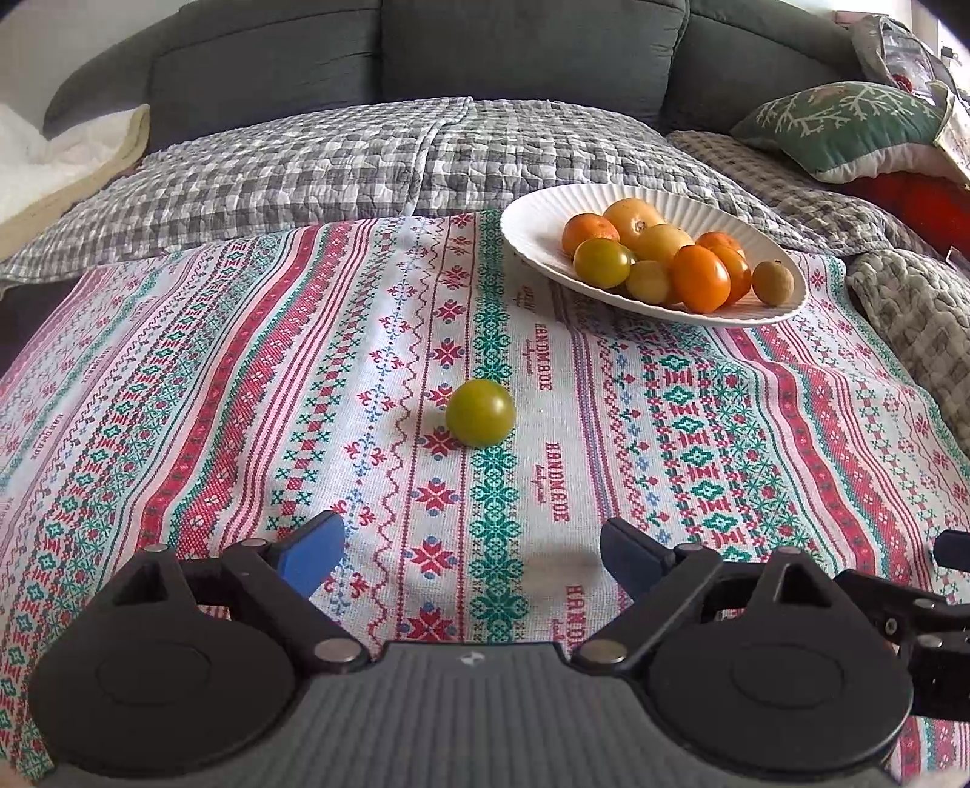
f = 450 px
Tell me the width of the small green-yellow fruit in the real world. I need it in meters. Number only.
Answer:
0.029
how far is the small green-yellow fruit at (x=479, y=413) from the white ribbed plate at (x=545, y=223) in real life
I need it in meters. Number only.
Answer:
0.186
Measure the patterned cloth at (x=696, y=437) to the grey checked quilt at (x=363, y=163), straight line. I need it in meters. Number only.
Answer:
0.343
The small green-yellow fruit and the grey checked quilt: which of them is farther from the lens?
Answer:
grey checked quilt
